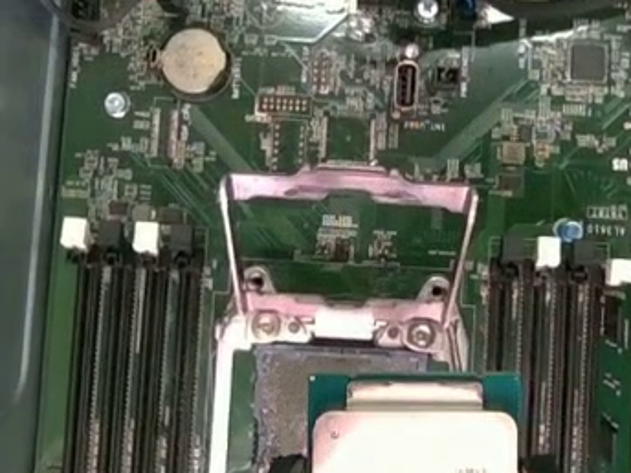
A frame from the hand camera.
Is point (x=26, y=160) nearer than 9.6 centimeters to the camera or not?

no

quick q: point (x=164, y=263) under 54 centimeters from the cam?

yes

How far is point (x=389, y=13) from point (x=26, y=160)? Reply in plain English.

Taking depth into account, point (x=389, y=13) and point (x=26, y=160) are 11.8 centimeters apart.

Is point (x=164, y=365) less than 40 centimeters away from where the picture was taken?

yes

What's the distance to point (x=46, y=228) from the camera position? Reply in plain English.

Judging by eye, point (x=46, y=228) is 22.9 centimeters from the camera.

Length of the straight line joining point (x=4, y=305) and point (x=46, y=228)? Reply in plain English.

The segment joining point (x=4, y=305) and point (x=46, y=228) has a length of 2.9 centimeters.

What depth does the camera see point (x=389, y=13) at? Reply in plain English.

Point (x=389, y=13) lies at roughly 22.5 centimeters from the camera.

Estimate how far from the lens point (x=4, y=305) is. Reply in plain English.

Point (x=4, y=305) appears at a camera distance of 21.1 centimeters.

